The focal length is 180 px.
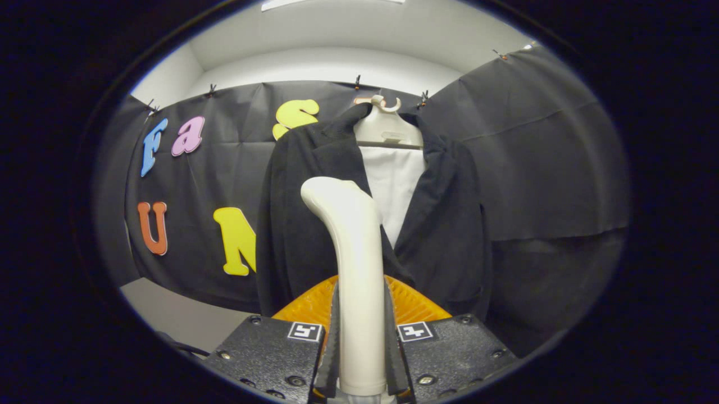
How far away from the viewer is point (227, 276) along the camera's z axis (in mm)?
517

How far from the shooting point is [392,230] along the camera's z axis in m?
0.279

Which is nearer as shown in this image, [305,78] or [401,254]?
[401,254]

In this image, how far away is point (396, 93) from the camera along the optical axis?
77.8 centimetres

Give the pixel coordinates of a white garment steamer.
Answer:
(352,252)

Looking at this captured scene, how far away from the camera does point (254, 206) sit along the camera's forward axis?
565mm

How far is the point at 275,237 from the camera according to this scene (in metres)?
0.263

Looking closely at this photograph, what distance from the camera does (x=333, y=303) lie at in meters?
0.090

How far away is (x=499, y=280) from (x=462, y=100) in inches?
30.54

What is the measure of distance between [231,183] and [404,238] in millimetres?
646

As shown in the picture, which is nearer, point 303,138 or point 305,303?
point 305,303

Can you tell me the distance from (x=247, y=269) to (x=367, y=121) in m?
0.692

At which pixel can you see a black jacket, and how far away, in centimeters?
(449, 224), 28.2 centimeters

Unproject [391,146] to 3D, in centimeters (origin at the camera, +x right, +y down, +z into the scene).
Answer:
(4.8, -12.1, 31.2)

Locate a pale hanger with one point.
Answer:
(387, 126)

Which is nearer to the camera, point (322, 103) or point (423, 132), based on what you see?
point (423, 132)

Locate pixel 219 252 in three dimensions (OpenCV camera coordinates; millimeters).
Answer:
(-574, 220, 516)

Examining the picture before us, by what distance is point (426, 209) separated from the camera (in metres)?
0.273

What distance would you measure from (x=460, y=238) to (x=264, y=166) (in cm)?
66.2

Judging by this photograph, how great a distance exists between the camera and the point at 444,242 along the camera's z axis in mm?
277
